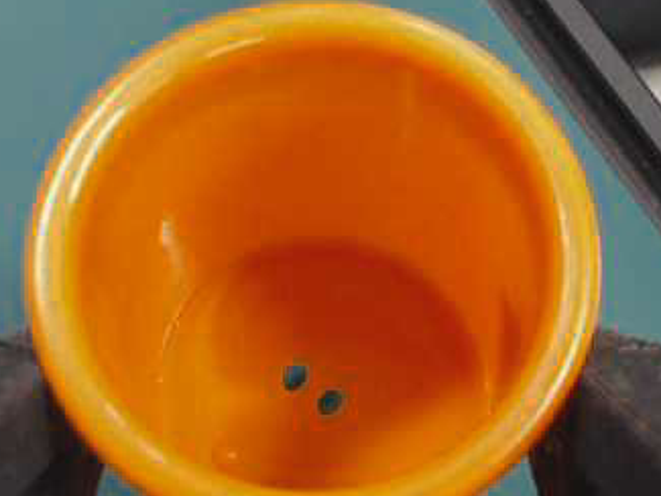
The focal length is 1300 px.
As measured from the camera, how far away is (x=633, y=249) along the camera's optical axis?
21.2 cm

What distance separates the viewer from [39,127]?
0.217 meters

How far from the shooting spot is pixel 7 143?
0.708 ft

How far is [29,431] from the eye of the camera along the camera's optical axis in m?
0.131

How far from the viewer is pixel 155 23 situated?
226mm

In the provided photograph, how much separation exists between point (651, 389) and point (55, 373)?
0.059m

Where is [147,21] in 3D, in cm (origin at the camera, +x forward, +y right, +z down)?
(22.6, -3.2, -4.0)

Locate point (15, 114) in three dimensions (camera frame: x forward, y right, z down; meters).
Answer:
(0.218, -0.053, -0.022)

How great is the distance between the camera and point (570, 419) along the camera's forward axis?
13.7cm

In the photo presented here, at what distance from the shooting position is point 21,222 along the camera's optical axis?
0.210 m

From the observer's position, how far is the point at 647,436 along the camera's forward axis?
0.117m

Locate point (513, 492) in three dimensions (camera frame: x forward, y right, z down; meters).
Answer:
(0.201, 0.028, 0.038)

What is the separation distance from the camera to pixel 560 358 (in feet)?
0.422

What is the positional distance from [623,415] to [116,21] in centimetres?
13.4

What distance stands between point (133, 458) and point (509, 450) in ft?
0.119
